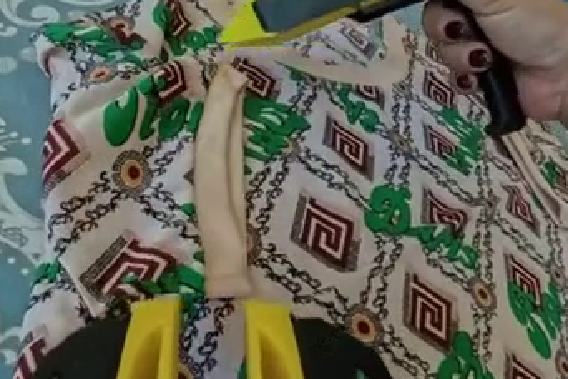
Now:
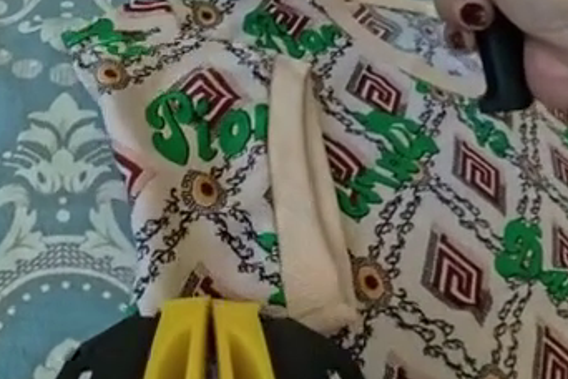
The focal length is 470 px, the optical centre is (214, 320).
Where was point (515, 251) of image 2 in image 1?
[383, 211]
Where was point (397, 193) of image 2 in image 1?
[267, 165]
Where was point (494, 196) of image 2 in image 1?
[361, 165]
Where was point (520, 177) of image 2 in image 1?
[390, 148]
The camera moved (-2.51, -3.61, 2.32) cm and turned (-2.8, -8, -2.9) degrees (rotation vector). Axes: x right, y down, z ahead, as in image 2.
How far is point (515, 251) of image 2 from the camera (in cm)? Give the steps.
In image 1: (383, 211)
Lens distortion: too large to triangulate
Estimated depth ≈ 22.9 cm
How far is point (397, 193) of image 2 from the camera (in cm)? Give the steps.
In image 1: (267, 165)
Lens distortion: too large to triangulate
Estimated depth ≈ 22.8 cm
